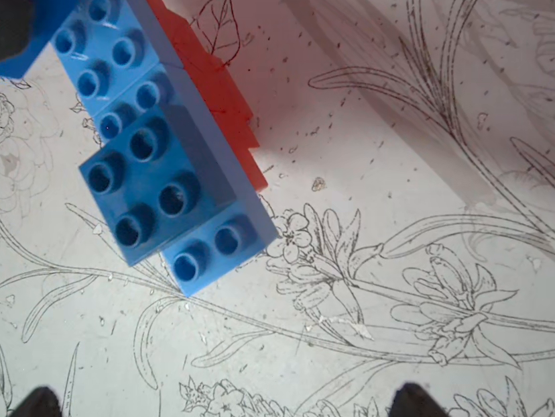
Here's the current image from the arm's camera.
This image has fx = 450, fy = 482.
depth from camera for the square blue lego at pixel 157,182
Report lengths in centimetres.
approx. 12.2 centimetres

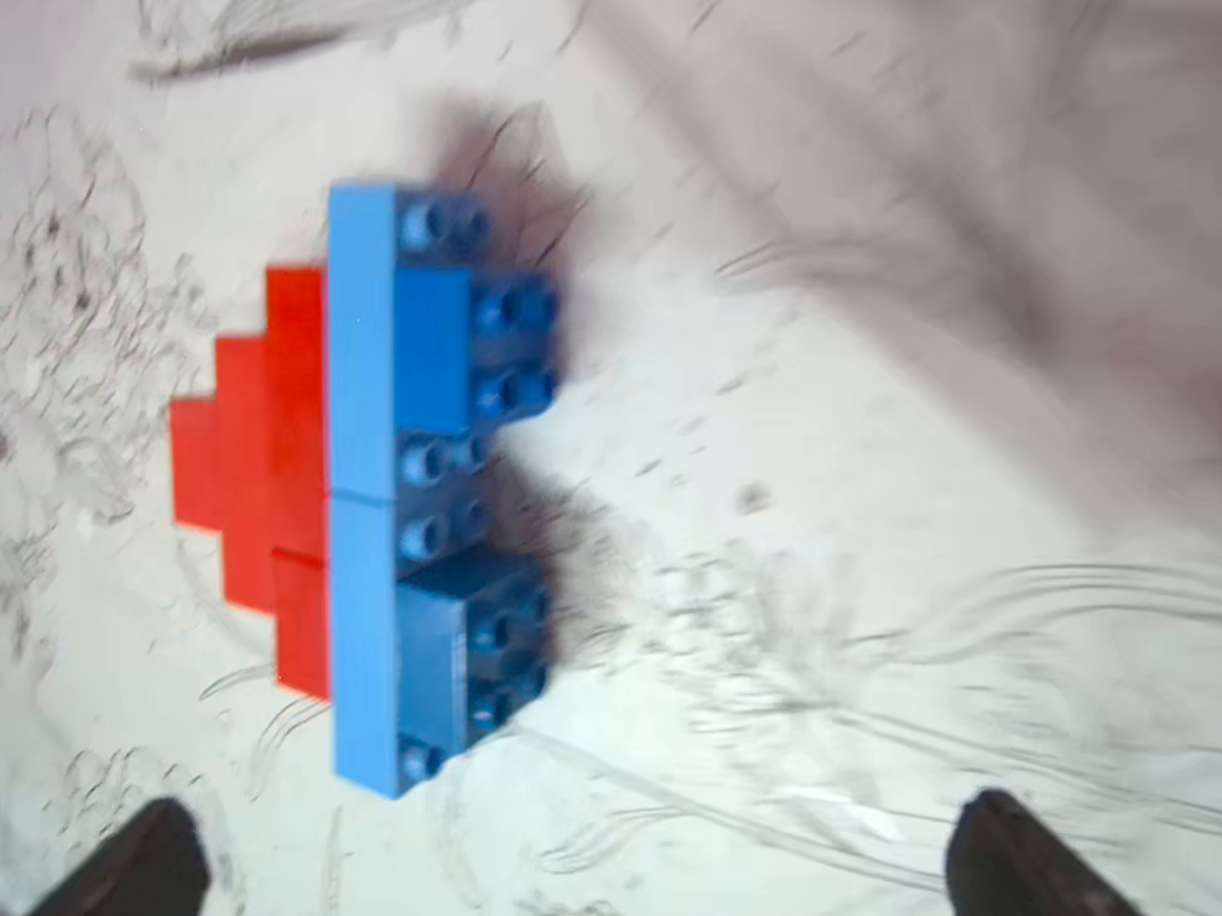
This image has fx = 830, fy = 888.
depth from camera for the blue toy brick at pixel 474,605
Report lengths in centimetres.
approx. 17.7 centimetres

